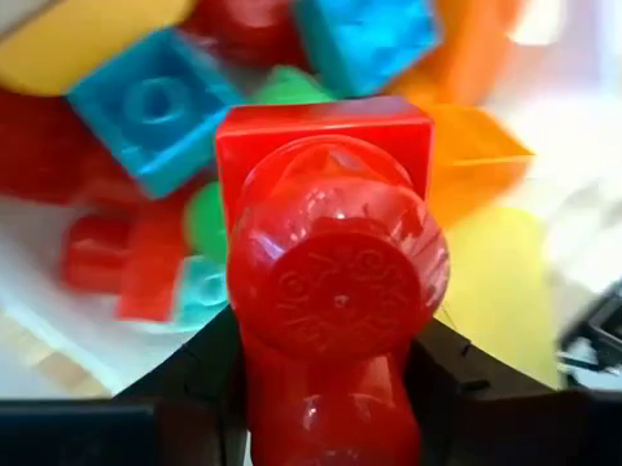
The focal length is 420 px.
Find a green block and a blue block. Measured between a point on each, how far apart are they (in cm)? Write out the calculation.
Green block: at (290, 88), depth ≈ 12.6 cm
Blue block: at (153, 101), depth ≈ 11.3 cm
Offset across the image ≈ 3.9 cm
Depth offset = 12.6 - 11.3 = 1.3 cm
Straight-line distance = sqrt(offset across the image^2 + depth offset^2) = sqrt(3.9^2 + 1.3^2) = 4.1 cm
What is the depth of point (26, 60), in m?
0.105
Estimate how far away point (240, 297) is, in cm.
6.1
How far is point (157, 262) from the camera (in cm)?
14.6
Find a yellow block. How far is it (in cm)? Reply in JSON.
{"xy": [61, 45], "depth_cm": 10.7}
